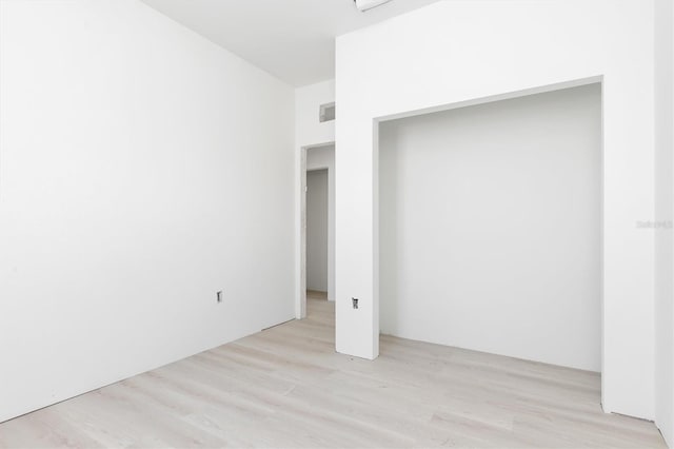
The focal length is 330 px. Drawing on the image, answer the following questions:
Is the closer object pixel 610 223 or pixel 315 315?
pixel 610 223

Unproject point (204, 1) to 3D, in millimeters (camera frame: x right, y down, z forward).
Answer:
(-1110, -1870, 2793)

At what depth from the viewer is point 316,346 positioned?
342 centimetres

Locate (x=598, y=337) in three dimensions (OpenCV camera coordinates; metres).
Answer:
(2.15, 0.93, 2.74)

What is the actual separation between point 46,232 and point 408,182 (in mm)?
3123

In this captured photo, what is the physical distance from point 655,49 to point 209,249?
375 cm

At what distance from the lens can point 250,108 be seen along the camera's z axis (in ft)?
12.6

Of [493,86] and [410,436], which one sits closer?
[410,436]

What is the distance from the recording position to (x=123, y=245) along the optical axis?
8.79 ft

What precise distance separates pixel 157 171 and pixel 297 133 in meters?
2.03

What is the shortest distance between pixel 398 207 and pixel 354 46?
168 cm

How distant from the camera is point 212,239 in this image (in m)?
3.40

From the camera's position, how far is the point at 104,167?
2570 mm

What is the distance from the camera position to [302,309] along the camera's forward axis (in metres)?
4.50

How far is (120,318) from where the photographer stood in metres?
2.65

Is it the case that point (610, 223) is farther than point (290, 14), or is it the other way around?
point (290, 14)

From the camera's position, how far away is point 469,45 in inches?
104

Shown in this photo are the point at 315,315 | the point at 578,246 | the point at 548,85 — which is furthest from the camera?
the point at 315,315

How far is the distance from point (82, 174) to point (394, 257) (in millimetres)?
2941

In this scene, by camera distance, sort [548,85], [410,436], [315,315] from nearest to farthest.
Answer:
1. [410,436]
2. [548,85]
3. [315,315]

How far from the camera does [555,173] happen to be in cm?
290

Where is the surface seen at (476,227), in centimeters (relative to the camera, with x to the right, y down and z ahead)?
(138, 3, 328)

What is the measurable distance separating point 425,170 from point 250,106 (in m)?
2.13
